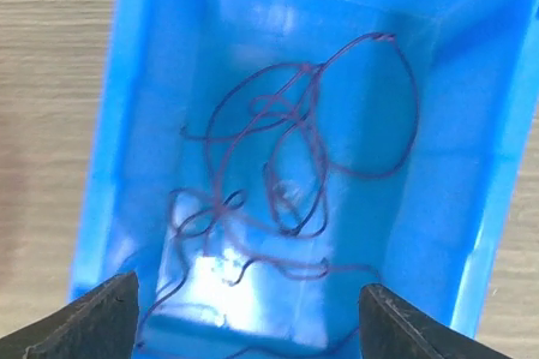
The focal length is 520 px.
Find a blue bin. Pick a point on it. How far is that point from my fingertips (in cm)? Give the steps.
Where the fingertips would meet: pixel (245, 289), depth ≈ 14.9 cm
Blue bin: pixel (139, 133), depth ≈ 20.2 cm
Forward = object depth - fingertip depth = 20.2 - 14.9 = 5.3 cm
Right of the fingertips ≈ -4.2 cm
Down from the fingertips ≈ -5.5 cm
Total distance = √(forward² + right² + down²) = √(5.3² + (-4.2)² + (-5.5)²) = 8.7 cm
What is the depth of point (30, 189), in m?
0.30
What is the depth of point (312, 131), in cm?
28.7
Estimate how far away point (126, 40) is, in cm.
18.1
